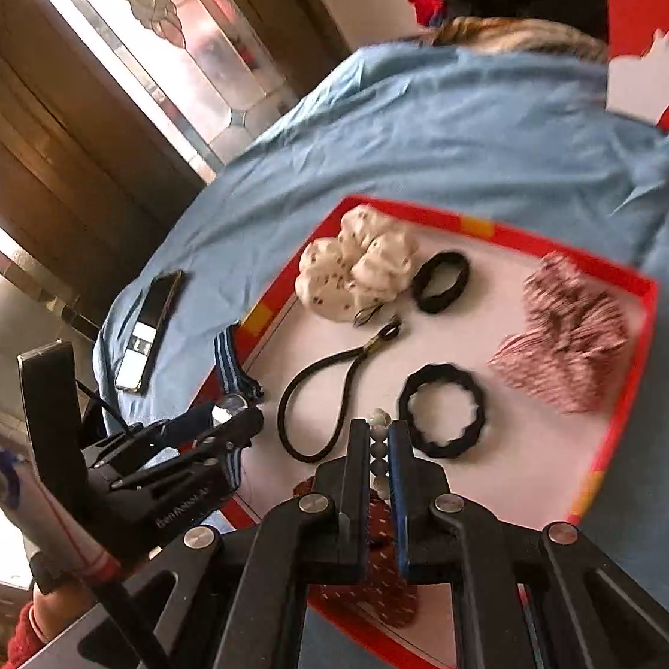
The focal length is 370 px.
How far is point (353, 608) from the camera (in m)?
0.168
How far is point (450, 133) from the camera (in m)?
0.361
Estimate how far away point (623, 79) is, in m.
0.256
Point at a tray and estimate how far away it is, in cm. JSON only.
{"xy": [536, 465], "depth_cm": 17.8}
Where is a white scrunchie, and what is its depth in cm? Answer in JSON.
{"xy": [357, 271], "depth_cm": 25.8}
